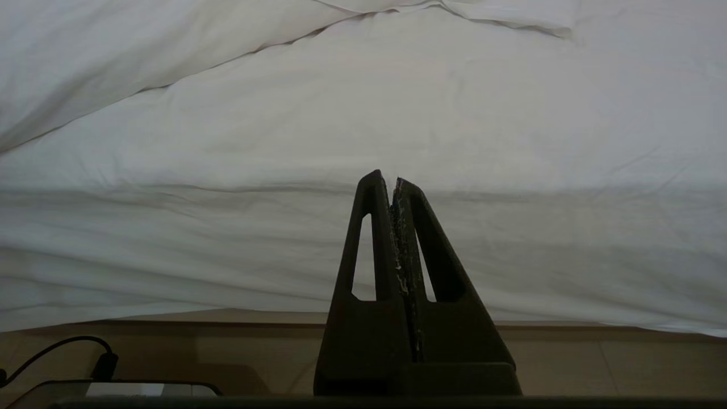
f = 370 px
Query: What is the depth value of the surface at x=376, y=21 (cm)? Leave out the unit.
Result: 43.1
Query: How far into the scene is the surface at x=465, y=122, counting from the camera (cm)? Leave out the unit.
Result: 33.6
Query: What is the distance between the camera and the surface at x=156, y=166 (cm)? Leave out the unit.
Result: 32.7
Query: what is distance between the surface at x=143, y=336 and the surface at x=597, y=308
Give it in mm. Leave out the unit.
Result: 814
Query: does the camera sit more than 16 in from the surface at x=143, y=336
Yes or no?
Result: Yes
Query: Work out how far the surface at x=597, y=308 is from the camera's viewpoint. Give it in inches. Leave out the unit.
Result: 16.7
